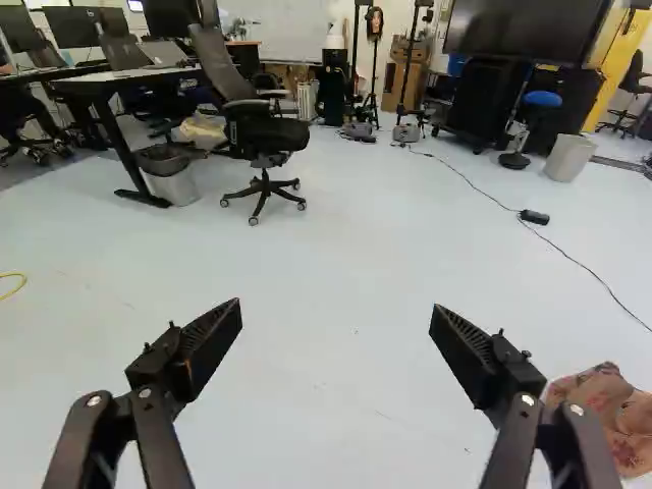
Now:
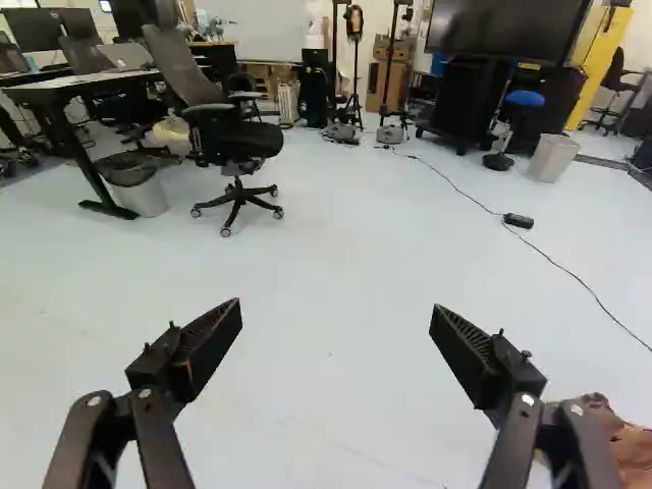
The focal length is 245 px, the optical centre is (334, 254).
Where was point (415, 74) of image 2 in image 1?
[431, 75]
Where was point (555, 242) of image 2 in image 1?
[570, 239]
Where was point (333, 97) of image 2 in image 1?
[351, 96]
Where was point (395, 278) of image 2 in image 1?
[414, 267]
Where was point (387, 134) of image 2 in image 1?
[403, 133]
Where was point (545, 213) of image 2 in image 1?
[561, 211]
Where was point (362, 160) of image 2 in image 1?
[379, 157]
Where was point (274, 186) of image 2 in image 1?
[296, 180]
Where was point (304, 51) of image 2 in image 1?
[324, 51]
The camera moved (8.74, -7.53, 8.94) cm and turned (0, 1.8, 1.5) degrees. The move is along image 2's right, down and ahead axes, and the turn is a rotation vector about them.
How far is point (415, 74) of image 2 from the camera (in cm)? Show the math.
Match in image 1: (431, 75)
Lens distortion: small
Corrected for the turn = (431, 75) rotated by (0, -1.8, -1.5) degrees = (418, 75)
Parallax in x = 418 - 415 = 3 px, too small to triangulate
Depth ≈ 463.0 cm
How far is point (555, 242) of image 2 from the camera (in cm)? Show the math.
Match in image 1: (570, 239)
Lens distortion: small
Corrected for the turn = (570, 239) rotated by (0, -1.8, -1.5) degrees = (555, 234)
Parallax in y = 234 - 242 = -8 px, too small to triangulate
Depth ≈ 171.2 cm
